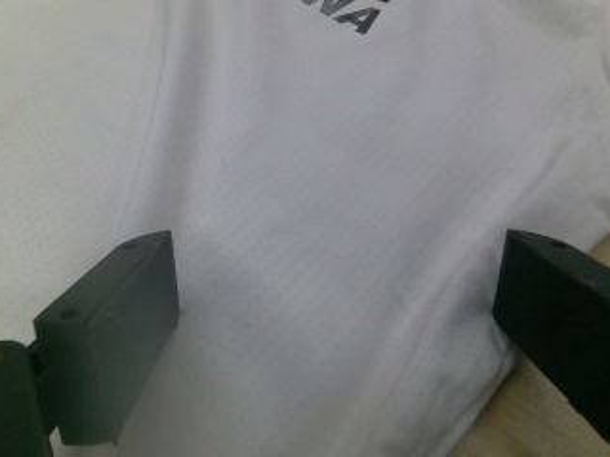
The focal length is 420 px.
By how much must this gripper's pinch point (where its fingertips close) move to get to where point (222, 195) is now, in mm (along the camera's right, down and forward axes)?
(-31, -16, 6)

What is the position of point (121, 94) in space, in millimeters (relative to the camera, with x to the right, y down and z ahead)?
(-63, -46, 141)

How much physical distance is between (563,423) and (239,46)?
0.496 ft

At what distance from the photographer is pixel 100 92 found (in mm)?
141

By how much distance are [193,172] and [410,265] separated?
2.66 inches

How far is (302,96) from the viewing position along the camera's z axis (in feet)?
0.474

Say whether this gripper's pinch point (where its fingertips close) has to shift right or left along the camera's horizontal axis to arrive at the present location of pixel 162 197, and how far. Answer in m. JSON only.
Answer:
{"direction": "left", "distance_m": 0.048}

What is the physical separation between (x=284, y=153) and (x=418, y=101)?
5.2 centimetres

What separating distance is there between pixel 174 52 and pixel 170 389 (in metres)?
0.115

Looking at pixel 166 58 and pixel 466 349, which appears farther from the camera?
pixel 166 58

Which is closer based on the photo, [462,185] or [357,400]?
[357,400]

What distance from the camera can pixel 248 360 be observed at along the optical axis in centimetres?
9.5

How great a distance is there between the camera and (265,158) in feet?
0.420

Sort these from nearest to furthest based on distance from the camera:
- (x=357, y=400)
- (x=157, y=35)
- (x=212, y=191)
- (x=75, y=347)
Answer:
(x=75, y=347), (x=357, y=400), (x=212, y=191), (x=157, y=35)

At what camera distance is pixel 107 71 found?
14.6cm

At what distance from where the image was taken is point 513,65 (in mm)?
159

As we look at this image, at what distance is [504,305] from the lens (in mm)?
97

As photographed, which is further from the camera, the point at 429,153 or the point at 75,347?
the point at 429,153

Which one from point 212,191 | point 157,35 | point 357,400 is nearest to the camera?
point 357,400

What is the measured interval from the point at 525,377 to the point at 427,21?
136 millimetres

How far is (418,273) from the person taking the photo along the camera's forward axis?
10.9 cm

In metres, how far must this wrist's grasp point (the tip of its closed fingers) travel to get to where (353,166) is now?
0.031

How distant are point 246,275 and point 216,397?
0.029 metres

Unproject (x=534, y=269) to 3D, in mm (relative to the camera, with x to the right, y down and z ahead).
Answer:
(48, 9, 87)

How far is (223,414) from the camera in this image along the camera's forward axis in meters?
0.092

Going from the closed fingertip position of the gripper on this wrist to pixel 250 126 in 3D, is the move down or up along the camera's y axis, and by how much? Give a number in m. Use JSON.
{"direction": "up", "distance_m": 0.039}

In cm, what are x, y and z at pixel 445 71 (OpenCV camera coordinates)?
(5.2, -5.8, 15.3)
